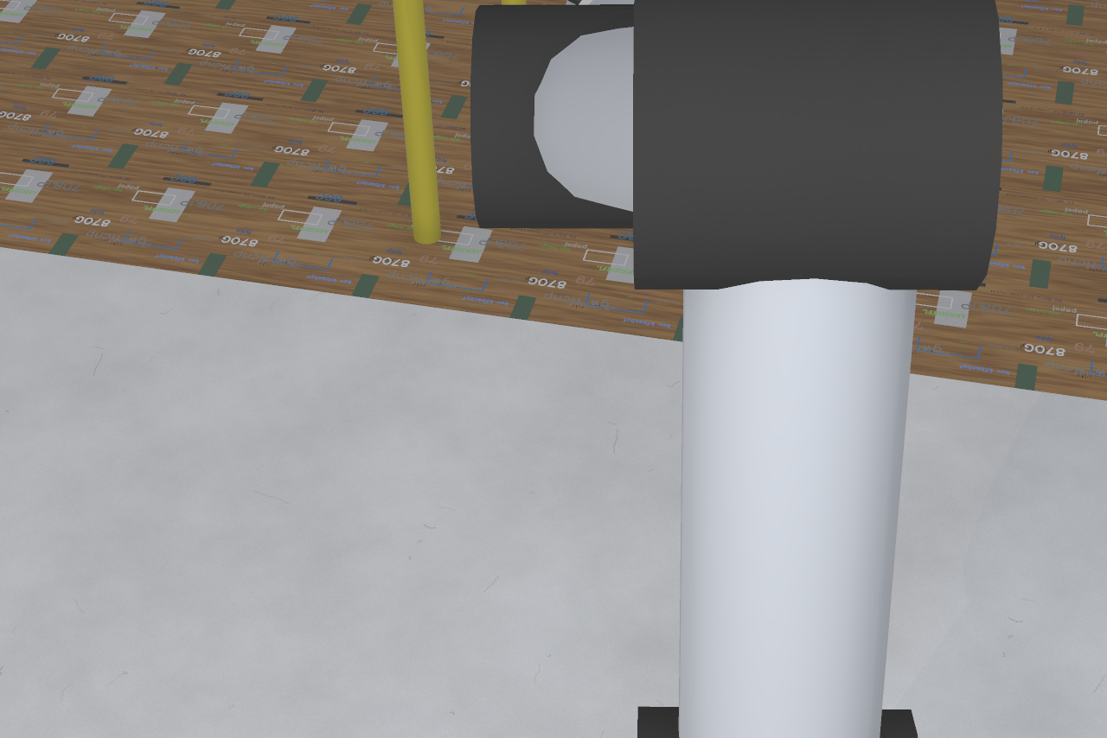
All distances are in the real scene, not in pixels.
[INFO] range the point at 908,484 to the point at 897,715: 278 millimeters
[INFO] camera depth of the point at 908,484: 892 millimeters
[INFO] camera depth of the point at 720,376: 516 millimeters
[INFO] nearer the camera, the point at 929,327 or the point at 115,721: the point at 115,721
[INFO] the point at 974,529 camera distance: 872 millimeters
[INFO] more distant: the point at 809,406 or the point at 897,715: the point at 897,715
